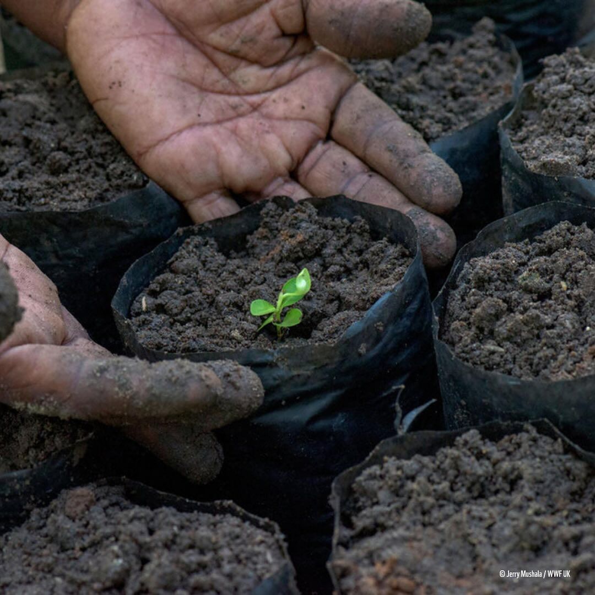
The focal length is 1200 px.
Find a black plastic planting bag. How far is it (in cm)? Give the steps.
Pixel: (311, 384)
Opposite edges: (302, 587), (335, 197)
Apparent size = √((335 - 302)² + (587 - 197)²) = 391 px
Real size ≈ 14.5 cm
Depth = focal length × real size / apparent size = 1200 × 14.5 / 391 = 44.5 cm
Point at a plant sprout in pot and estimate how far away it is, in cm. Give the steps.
Pixel: (283, 303)
Opposite edges: (259, 331), (309, 274)
Apparent size = √((309 - 259)² + (331 - 274)²) = 76 px
Real size ≈ 2.8 cm
Depth = focal length × real size / apparent size = 1200 × 2.8 / 76 = 44.2 cm
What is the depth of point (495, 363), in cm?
40.3
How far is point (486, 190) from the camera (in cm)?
55.9
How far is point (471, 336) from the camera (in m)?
0.412
